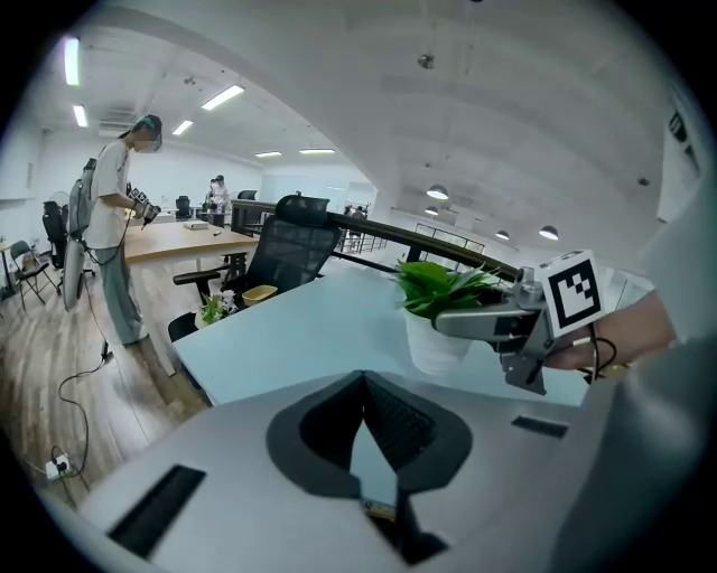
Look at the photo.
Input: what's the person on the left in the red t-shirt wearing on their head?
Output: They're wearing a cap, but the t-shirt is white, not red.
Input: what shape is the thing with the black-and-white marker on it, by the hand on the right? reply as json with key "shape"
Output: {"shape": "cube"}
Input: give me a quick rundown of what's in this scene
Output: It's a fisheye view of a bright, open office-like room with white walls, a wood-look floor and strip lights on the ceiling. Up close there's a pale table where a second gripper, with a black-and-white marker cube on it, is at a leafy plant. Further back, someone in a cap stands at a wooden table, with office chairs and other people behind.
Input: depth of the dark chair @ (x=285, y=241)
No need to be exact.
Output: Its depth is about 88 centimetres.
